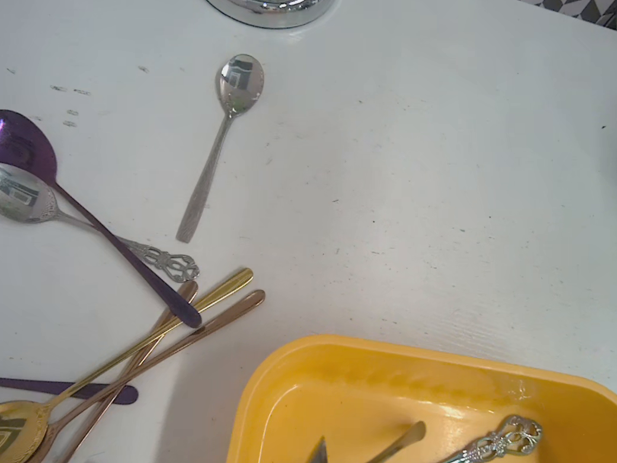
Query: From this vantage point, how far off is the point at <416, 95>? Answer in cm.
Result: 40.4 cm.
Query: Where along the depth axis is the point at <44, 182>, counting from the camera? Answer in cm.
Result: 28.8 cm.
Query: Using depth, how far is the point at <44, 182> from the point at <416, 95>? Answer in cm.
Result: 33.0 cm.
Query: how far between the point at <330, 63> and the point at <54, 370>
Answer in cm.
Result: 34.1 cm.
